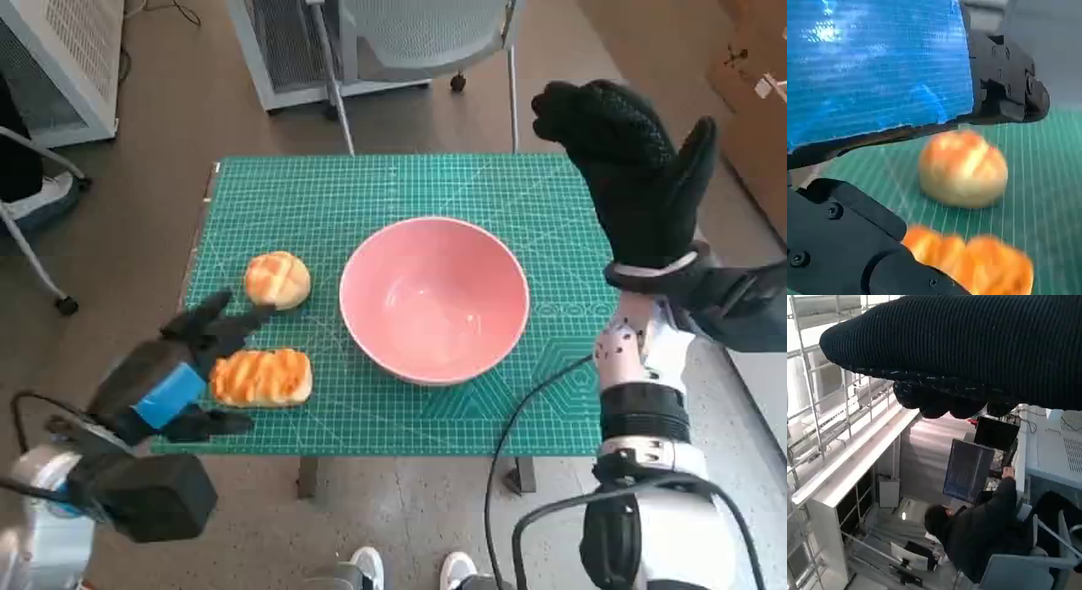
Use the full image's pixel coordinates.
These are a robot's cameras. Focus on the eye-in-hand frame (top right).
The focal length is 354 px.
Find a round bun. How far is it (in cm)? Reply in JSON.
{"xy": [962, 170], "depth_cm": 28.2}
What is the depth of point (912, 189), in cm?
30.3
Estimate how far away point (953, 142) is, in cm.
29.9
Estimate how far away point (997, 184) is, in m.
0.293
